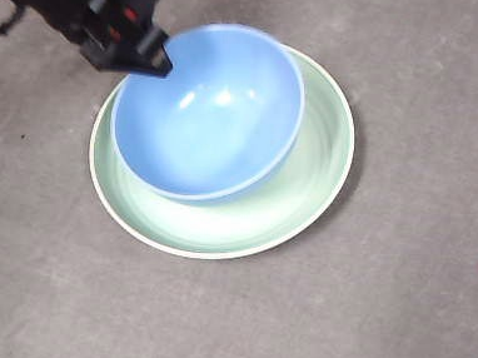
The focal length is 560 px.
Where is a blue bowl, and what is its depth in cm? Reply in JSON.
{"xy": [208, 107], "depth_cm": 46.4}
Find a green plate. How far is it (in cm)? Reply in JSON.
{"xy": [308, 189], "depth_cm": 42.5}
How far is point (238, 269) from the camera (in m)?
0.412
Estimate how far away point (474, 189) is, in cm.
41.3
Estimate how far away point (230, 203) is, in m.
0.429
